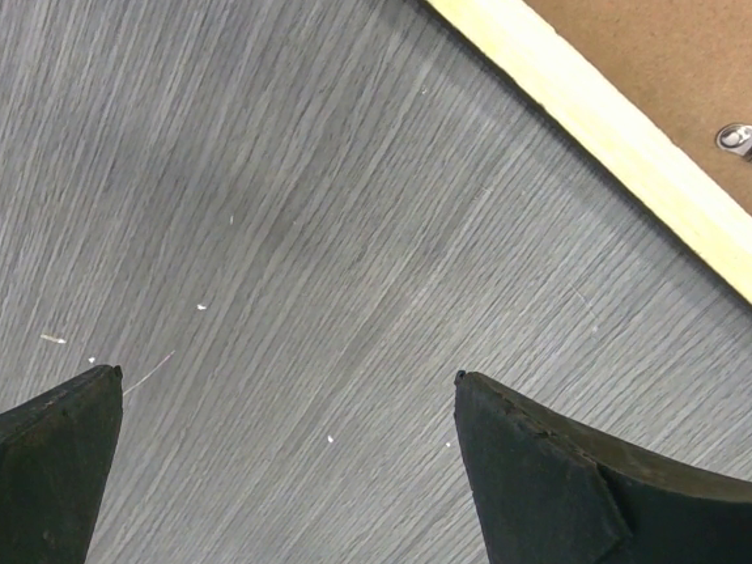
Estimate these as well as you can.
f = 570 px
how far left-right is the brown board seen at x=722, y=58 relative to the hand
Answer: Right 12 cm.
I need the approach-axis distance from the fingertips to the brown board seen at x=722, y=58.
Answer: About 6 cm.
